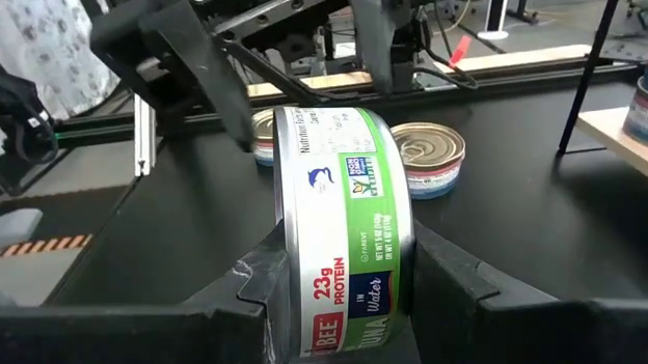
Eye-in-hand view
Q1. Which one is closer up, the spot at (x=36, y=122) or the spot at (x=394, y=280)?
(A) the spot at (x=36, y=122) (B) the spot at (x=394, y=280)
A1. (B)

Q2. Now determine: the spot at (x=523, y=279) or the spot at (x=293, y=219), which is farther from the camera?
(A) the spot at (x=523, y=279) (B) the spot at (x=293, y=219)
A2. (A)

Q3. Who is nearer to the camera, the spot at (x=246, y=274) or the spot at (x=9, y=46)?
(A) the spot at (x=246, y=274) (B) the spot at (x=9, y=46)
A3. (A)

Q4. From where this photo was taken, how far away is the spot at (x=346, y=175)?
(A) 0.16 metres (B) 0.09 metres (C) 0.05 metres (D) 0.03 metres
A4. (B)

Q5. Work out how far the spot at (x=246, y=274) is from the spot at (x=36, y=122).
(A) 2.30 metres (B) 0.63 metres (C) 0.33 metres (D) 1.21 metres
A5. (B)

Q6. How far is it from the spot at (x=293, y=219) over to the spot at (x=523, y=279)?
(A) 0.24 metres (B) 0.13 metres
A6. (A)

